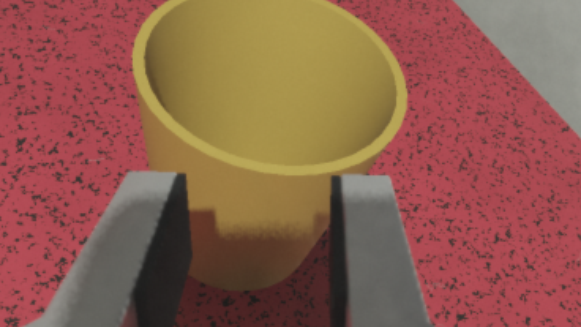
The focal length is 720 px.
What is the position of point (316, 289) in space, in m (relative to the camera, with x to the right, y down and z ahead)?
(0.009, 0.043, 0.243)

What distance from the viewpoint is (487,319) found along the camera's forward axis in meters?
0.248

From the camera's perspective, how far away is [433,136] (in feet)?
0.994

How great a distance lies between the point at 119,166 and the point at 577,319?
174mm

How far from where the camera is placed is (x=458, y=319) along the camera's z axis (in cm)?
24.6

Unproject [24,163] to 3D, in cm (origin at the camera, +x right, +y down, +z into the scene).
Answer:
(-9.3, 0.0, 25.3)

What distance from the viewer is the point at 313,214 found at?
19.7 centimetres

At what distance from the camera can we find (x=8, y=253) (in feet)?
0.753

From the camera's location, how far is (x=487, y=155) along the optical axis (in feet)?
0.991

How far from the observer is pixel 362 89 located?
0.222 metres

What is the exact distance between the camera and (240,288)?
23.5 centimetres
